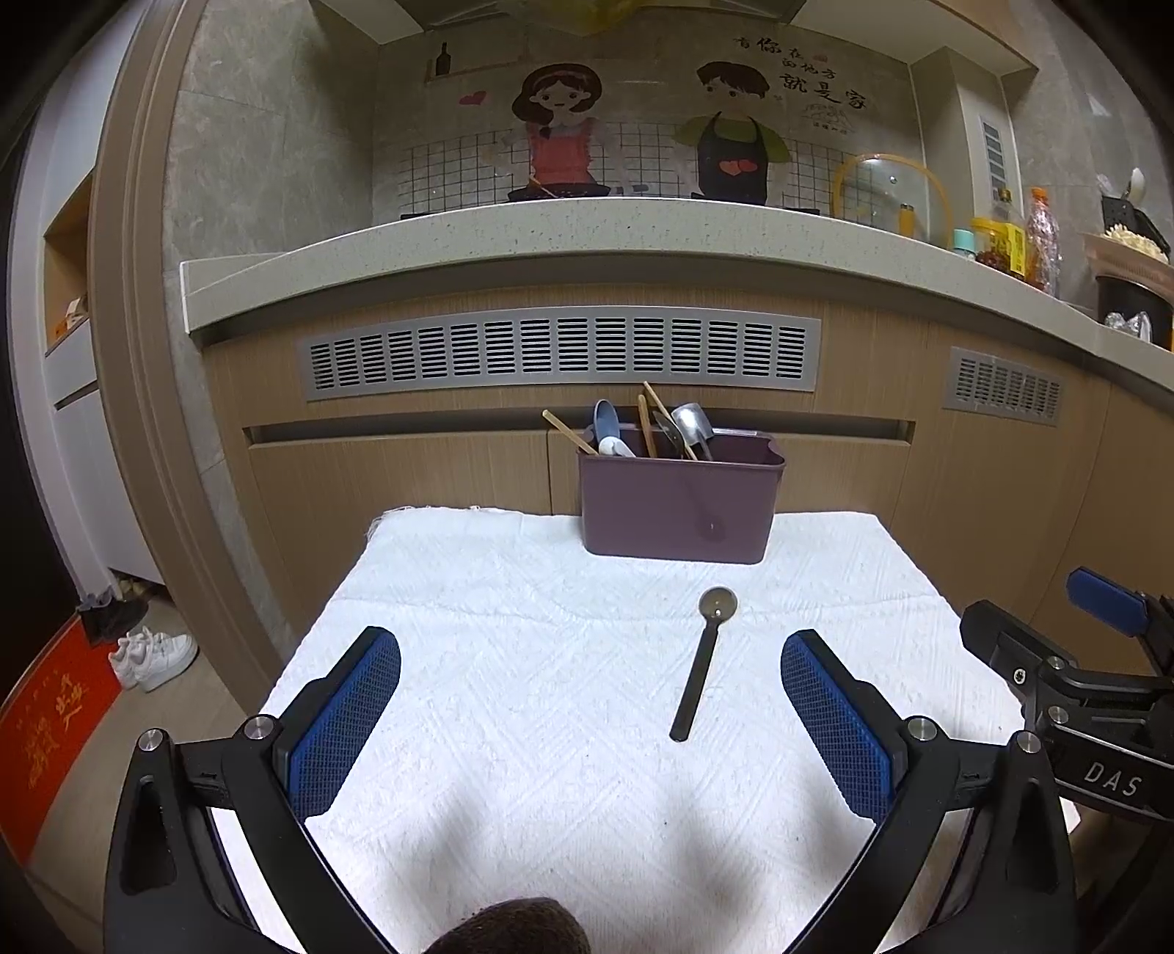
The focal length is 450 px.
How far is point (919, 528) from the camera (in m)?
0.486
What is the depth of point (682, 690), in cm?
27.8
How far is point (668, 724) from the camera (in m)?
0.254
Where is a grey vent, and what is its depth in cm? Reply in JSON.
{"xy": [601, 343], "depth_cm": 42.2}
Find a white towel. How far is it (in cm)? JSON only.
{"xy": [519, 766], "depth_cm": 22.8}
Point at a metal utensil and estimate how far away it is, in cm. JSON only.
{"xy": [719, 604], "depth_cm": 35.5}
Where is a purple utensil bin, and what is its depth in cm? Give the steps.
Pixel: (654, 508)
Endpoints: (580, 487), (775, 498)
Size in pixels = sqrt((775 - 580)^2 + (498 - 487)^2) = 195 px
True size: about 17.2 cm
Depth = focal length * true size / size in pixels = 450 * 17.2 / 195 = 39.7 cm
